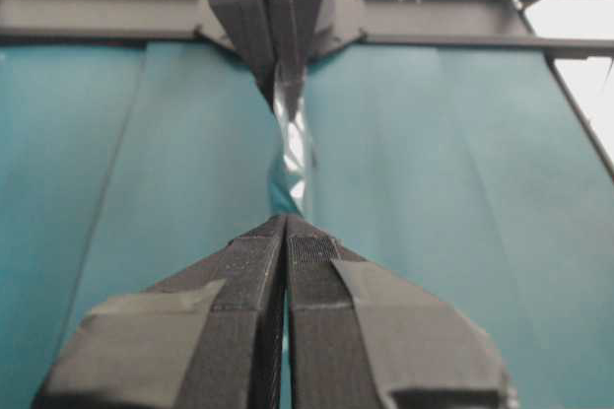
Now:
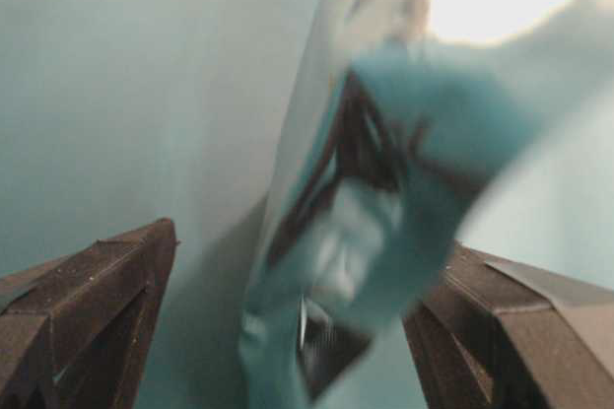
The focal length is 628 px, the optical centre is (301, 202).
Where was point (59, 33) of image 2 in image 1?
[151, 254]
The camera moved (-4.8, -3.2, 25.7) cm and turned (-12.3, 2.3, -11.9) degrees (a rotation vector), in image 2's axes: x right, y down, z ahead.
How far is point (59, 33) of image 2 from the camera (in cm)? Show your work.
In image 1: (151, 254)
Lens distortion: small
With the camera's turn undone = (151, 254) rotated by (12.3, -2.3, 11.9) degrees = (129, 84)
Disparity in x = 129 - 59 = 70 px
Pixels from centre = 129 - 301 = -172 px
Depth = (focal length * move right - pixels from centre * move ahead) / disparity = (628 * (-4.8) - (-172) * 25.7) / 70 = (-3014.4 - (-4420.4)) / 70 = 1406 / 70 = 20.1 cm
